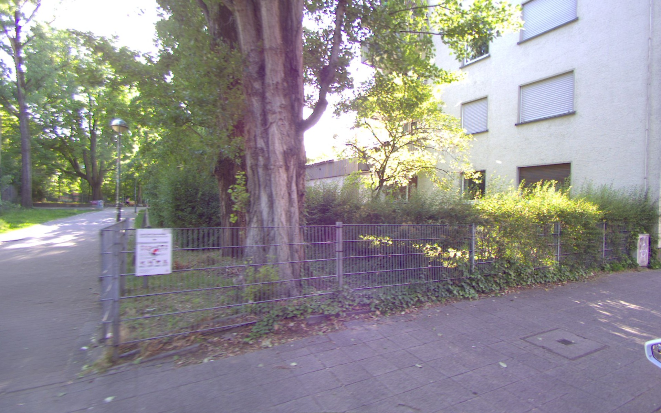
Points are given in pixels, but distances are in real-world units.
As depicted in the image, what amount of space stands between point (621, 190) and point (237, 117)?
1036cm

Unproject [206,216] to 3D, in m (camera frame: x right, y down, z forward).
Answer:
(-3.80, 0.21, 10.14)

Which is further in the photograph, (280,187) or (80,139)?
(80,139)

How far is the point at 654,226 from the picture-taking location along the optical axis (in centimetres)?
882

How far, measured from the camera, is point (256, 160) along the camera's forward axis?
4.74 meters

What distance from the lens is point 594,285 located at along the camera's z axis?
627 cm

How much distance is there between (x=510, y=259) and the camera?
591 centimetres

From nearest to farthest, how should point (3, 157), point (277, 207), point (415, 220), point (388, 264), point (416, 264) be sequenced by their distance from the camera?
1. point (277, 207)
2. point (416, 264)
3. point (415, 220)
4. point (388, 264)
5. point (3, 157)

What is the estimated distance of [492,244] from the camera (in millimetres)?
5879

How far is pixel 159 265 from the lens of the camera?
23.1ft

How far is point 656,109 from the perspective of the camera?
8.79m

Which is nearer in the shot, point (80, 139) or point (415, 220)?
point (415, 220)

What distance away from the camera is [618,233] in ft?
26.8

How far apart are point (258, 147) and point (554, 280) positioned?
5924mm

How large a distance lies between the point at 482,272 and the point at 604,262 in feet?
13.7

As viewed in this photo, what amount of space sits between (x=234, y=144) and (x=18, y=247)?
7426mm

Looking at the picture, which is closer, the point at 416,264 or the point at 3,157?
the point at 416,264

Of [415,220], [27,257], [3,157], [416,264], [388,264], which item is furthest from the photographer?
[3,157]

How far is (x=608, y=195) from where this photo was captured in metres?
8.73

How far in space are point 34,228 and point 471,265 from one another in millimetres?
17019

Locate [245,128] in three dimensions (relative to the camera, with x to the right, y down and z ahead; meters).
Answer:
(-1.25, -1.11, 4.84)

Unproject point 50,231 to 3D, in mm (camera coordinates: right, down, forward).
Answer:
(-10521, 805, 12640)

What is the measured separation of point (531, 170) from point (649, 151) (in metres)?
3.15
